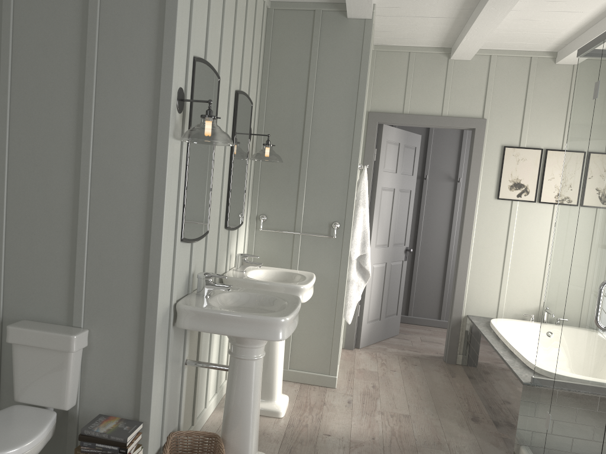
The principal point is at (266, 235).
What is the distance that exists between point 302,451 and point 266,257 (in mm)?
1459

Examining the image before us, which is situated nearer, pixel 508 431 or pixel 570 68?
pixel 508 431

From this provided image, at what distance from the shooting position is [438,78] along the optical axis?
457 cm

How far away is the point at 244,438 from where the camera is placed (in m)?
2.58

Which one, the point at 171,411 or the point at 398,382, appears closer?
the point at 171,411

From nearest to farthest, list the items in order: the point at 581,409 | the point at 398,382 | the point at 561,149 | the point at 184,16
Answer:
the point at 184,16 → the point at 581,409 → the point at 398,382 → the point at 561,149

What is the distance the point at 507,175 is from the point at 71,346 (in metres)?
3.85

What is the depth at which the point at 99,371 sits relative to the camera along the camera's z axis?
2.32m

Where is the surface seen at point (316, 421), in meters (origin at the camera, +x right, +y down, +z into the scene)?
(0.32, 1.19, 3.34)

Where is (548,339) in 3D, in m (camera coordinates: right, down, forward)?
(1.55, 0.57, 2.87)

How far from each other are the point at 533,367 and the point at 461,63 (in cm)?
264

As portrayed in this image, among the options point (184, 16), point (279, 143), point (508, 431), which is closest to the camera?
point (184, 16)

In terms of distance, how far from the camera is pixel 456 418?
3.57m

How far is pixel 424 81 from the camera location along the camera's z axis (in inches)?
181

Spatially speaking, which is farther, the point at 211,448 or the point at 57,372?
the point at 211,448

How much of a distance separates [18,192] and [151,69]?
81cm

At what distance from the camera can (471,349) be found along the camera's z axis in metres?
4.39

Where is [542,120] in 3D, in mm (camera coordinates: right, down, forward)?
(2349, -973, 4450)

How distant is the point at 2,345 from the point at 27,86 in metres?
1.17

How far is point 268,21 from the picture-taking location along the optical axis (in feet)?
12.4

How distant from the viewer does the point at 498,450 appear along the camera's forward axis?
3.16 m

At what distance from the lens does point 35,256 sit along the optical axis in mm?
2326

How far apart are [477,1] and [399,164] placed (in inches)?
72.3
